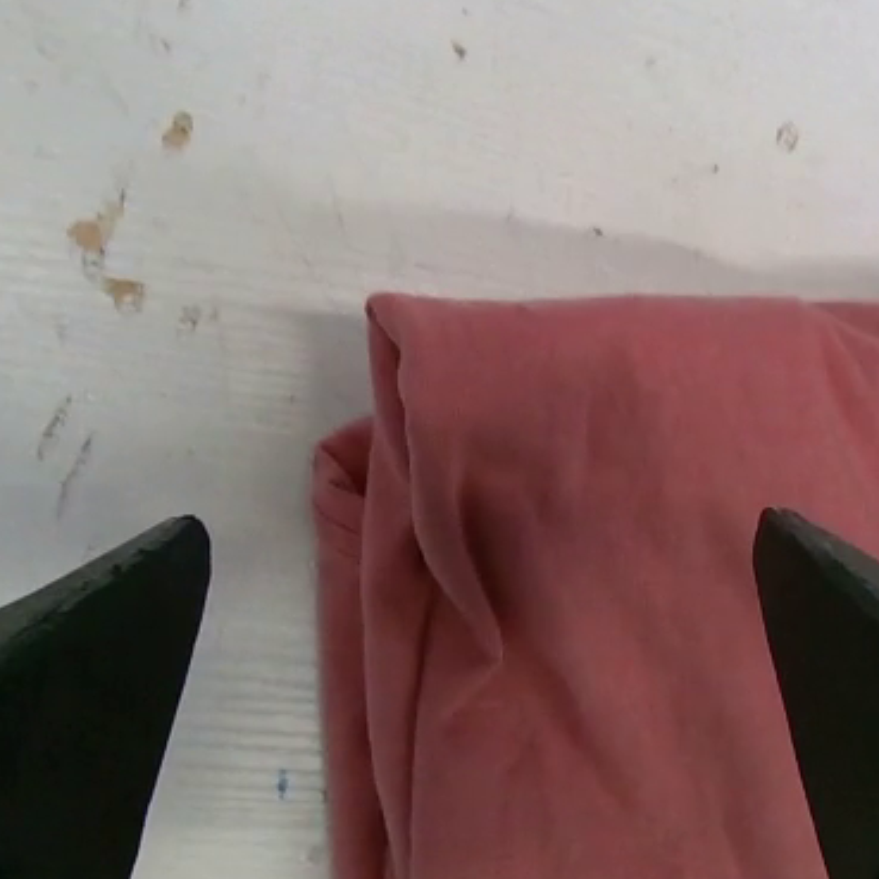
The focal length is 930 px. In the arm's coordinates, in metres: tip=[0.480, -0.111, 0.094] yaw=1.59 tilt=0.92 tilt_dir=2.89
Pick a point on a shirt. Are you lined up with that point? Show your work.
Shirt: pixel (758, 487)
Spot straight below the gripper: (436, 509)
Gap right in the image ≈ 0.073 m
Gap up in the image ≈ 0.002 m
Image right, in the arm's axes = (cos(yaw), sin(yaw)) = (cos(1.59), sin(1.59)) = (-0.019, 1.000)
Image up, in the arm's axes = (-sin(yaw), cos(yaw)) = (-1.000, -0.019)
Move = gap right × image right + gap up × image up = 0.073 × (-0.019, 1.000) + 0.002 × (-1.000, -0.019) = (-0.003, 0.073) m
Target = tip + move = (0.480, -0.111) + (-0.003, 0.073) = (0.477, -0.038) m
Length of the move = √((-0.003)² + 0.073²) = 0.073 m
Lined up (within 0.02 m)? 0.073 ≥ 0.02, so no
